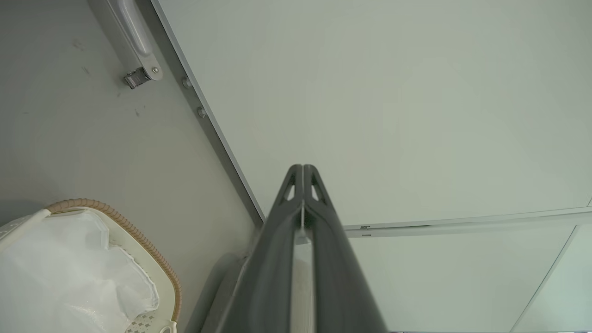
<question>Quick one: depth of the surface at [188, 162]? I need it in mm.</question>
<answer>673 millimeters</answer>
<question>Can you tell how far the surface at [478, 40] is from the camera? I need it in mm.</question>
<answer>470 millimeters</answer>
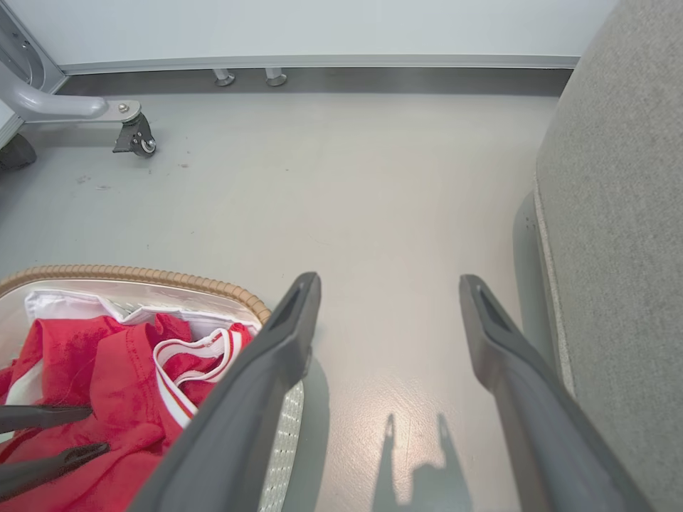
<question>Quick one: depth of the surface at [401, 50]? I need it in mm.</question>
<answer>517 millimeters</answer>
<question>Can you tell how far the surface at [151, 451] is from the camera? I need it in mm.</question>
<answer>258 millimeters</answer>
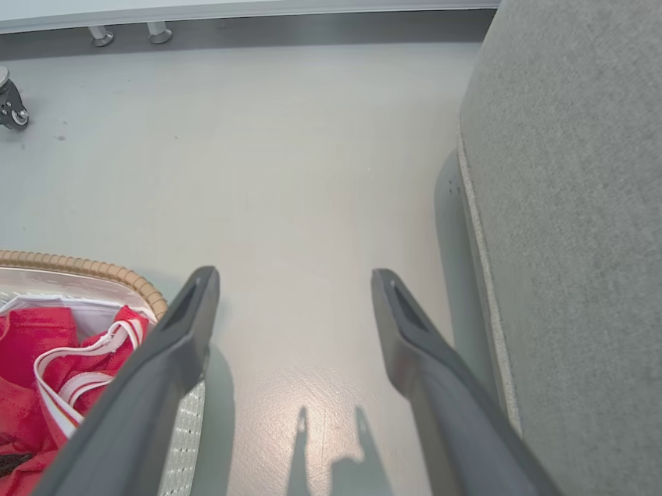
<question>Quick one: depth of the surface at [3, 452]? I need it in mm.</question>
<answer>213 millimeters</answer>
<question>Can you tell how far the surface at [285, 465] is from the camera? I need it in mm.</question>
<answer>324 millimeters</answer>
